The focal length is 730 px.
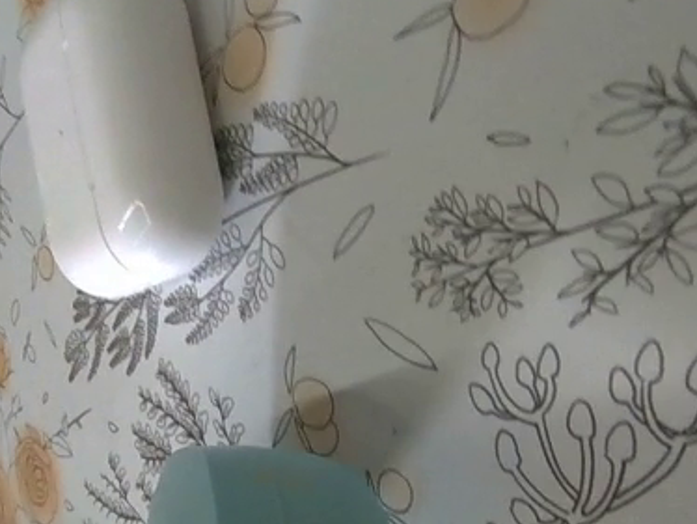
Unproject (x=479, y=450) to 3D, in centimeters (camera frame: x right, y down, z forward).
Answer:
(1.8, 2.6, 10.0)

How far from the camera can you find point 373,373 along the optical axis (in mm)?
112

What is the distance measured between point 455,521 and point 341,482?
23 millimetres

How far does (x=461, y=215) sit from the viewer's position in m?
0.101

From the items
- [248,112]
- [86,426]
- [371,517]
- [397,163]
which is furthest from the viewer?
[86,426]

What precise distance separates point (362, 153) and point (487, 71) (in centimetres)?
2.3

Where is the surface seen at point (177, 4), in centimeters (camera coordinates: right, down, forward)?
(-3.0, -4.5, 12.9)

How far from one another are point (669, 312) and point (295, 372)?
0.061 m

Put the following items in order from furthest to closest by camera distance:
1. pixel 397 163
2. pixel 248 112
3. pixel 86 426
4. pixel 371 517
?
pixel 86 426 > pixel 248 112 > pixel 397 163 > pixel 371 517

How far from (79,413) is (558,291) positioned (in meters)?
0.131

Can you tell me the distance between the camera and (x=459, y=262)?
0.101m

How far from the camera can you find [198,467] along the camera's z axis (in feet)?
0.292

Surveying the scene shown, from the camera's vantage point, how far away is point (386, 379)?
110 millimetres

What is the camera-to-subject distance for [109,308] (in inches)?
6.44

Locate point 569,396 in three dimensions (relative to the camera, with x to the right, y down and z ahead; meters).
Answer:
(0.027, 0.017, 0.091)

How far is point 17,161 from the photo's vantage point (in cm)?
19.1

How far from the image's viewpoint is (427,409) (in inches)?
4.16

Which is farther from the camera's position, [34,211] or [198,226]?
[34,211]

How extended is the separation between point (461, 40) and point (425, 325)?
38 mm

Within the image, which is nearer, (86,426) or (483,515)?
(483,515)

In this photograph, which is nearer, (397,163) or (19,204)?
(397,163)

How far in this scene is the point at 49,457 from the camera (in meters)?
0.191

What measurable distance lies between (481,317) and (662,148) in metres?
0.030
